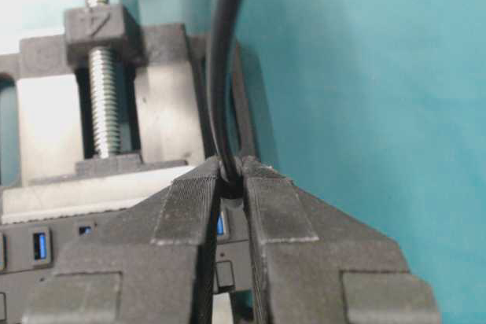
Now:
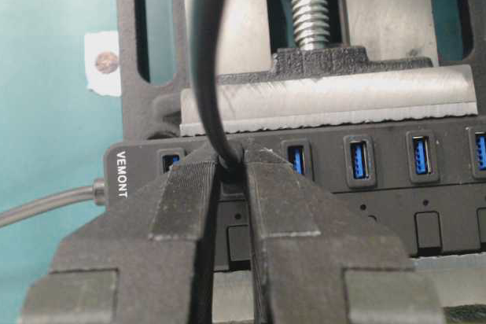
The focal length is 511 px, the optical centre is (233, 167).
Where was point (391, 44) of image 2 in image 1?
[170, 150]
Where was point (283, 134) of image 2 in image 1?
[77, 219]
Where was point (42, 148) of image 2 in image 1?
out of view
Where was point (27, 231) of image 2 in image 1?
out of view
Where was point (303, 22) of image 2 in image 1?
[100, 138]
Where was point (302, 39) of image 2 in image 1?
[99, 150]
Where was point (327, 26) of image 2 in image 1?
[119, 140]
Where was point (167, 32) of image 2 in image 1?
[15, 146]
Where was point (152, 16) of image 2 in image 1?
[3, 134]
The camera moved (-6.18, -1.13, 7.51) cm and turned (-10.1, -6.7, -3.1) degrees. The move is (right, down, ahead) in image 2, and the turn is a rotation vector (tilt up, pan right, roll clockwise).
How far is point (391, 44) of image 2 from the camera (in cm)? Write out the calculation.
Match in image 1: (170, 150)
Lens distortion: small
With the camera's turn undone = (170, 150) rotated by (10.1, 6.7, 3.1) degrees = (233, 57)
Disparity in x = 233 − 391 = -158 px
Pixels from centre = 233 − 233 = 0 px
Depth = (focal length × move right − pixels from centre × move ahead) / disparity = (511 × (-6.18) − 0 × 7.51) / (-158) = (-3157.98 − 0) / (-158) = -3157.98 / (-158) = 20.0 cm
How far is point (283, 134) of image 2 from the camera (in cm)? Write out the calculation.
Match in image 1: (77, 219)
Lens distortion: small
With the camera's turn undone = (77, 219) rotated by (10.1, 6.7, 3.1) degrees = (140, 122)
Disparity in x = 140 − 283 = -143 px
Pixels from centre = 140 − 233 = -93 px
Depth = (focal length × move right − pixels from centre × move ahead) / disparity = (511 × (-6.18) − (-93) × 7.51) / (-143) = (-3157.98 − (-698.43)) / (-143) = -2459.55 / (-143) = 17.2 cm
